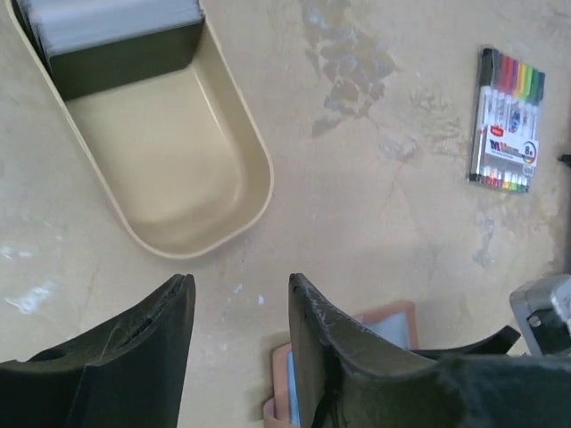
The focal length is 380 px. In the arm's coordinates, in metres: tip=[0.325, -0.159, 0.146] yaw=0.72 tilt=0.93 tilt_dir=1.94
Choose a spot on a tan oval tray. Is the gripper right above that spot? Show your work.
Tan oval tray: at (164, 128)
Going straight down, the gripper lands at: (171, 257)
Error right in the picture: about -0.006 m
Error up in the picture: about 0.089 m
Picture right, in the arm's axes = (cos(yaw), sin(yaw)) = (cos(0.72), sin(0.72)) = (0.752, 0.659)
Picture up, in the arm's axes = (-sin(yaw), cos(yaw)) = (-0.659, 0.752)
Move = error right * picture right + error up * picture up = -0.006 * (0.752, 0.659) + 0.089 * (-0.659, 0.752) = (-0.063, 0.063) m
Target = tip + move = (0.325, -0.159) + (-0.063, 0.063) = (0.262, -0.096) m
Distance to move = sqrt((-0.063)^2 + 0.063^2) = 0.089 m
Lined up (within 0.02 m)? 0.089 >= 0.02, so no
